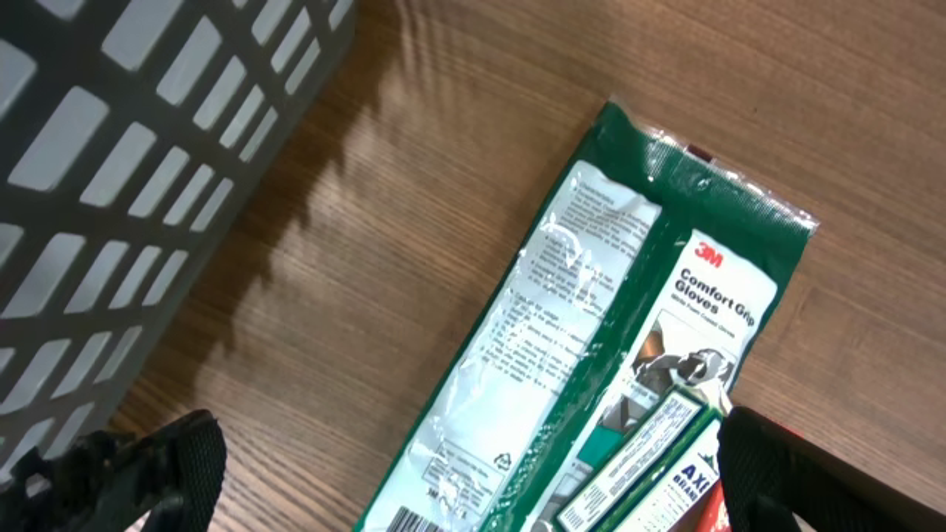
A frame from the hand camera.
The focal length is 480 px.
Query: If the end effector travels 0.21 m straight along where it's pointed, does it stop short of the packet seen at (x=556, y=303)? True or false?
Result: false
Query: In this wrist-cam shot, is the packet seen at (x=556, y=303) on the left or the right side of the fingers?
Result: right
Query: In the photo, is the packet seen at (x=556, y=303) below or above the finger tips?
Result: above
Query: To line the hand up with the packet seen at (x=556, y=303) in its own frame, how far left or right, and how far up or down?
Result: right: 0.041 m, down: 0.050 m
